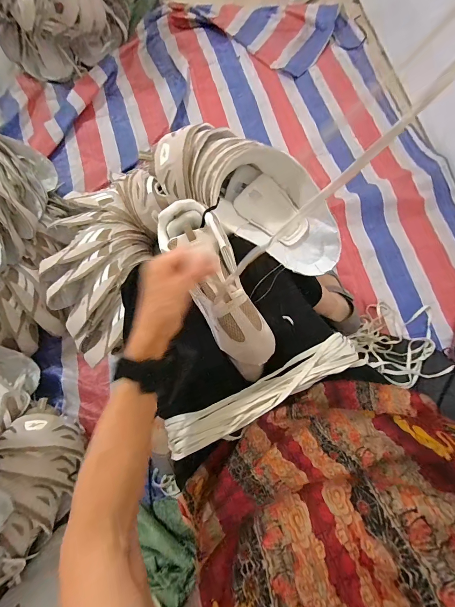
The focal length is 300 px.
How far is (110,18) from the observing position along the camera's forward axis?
38.87 inches

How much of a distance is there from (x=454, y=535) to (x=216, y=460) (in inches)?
10.51

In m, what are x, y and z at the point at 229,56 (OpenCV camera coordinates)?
(0.005, -0.883, 1.041)

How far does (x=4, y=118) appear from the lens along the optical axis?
95.3 centimetres

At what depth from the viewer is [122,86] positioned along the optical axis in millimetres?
968

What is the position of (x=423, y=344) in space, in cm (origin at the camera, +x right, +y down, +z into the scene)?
(46.2, 9.6, 73.6)

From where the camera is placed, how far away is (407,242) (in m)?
0.84

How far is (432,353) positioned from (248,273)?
500 millimetres

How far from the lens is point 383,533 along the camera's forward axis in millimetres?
185

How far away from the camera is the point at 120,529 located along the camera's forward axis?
25.3 centimetres

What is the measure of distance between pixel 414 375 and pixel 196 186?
0.63 meters

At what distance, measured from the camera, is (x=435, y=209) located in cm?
85.5

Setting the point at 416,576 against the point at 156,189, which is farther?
the point at 156,189

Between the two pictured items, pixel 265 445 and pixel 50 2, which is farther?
pixel 50 2

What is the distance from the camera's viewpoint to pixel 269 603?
181 millimetres

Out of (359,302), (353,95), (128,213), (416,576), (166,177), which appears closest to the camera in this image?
(416,576)

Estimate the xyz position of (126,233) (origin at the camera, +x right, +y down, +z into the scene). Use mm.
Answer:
(-210, -145, 604)

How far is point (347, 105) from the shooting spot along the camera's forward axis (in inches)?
39.58

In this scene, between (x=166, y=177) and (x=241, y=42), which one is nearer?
(x=166, y=177)

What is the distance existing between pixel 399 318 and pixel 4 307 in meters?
0.95

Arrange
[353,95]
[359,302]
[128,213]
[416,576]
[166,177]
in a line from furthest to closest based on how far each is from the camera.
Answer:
[353,95] → [359,302] → [128,213] → [166,177] → [416,576]

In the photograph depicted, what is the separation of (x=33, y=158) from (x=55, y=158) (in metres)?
0.23

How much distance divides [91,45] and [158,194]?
88.1 centimetres
